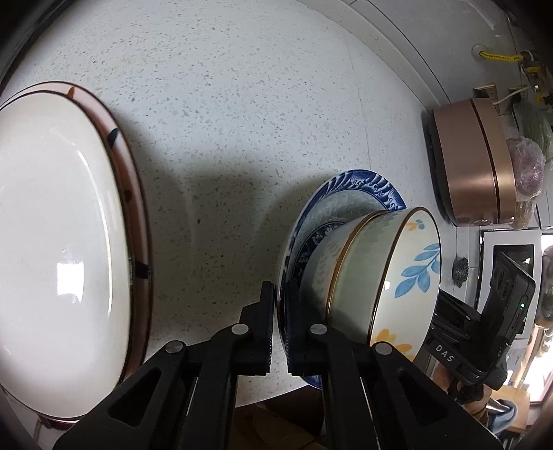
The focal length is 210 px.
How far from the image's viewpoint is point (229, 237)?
0.439 feet

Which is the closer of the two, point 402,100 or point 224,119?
point 224,119

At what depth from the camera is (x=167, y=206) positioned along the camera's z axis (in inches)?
4.48

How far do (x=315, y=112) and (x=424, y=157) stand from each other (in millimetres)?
303

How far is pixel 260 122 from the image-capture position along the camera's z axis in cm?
14.8

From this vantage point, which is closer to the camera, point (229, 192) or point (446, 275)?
point (229, 192)

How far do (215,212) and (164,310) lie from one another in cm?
6.8

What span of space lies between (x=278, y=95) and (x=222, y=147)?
0.249 ft

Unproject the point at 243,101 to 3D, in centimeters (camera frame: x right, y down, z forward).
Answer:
(-2.5, -10.1, 14.0)

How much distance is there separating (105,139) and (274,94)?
0.141m

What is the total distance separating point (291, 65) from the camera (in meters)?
0.167

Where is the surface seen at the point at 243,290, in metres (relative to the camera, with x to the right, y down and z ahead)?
(-0.022, 0.038, 0.138)

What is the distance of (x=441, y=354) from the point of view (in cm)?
16.3

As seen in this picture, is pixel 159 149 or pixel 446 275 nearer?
pixel 159 149

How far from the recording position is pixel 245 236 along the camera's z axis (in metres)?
0.140

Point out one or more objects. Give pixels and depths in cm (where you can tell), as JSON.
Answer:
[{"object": "white speckled stone countertop", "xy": [242, 121], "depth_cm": 14.0}, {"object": "bronze-coloured appliance", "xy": [473, 163]}, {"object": "round blue-and-white patterned ceramic plate", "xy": [359, 194], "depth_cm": 14.6}]

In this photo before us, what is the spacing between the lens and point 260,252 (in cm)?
14.5

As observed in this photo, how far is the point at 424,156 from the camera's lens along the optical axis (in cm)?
33.5
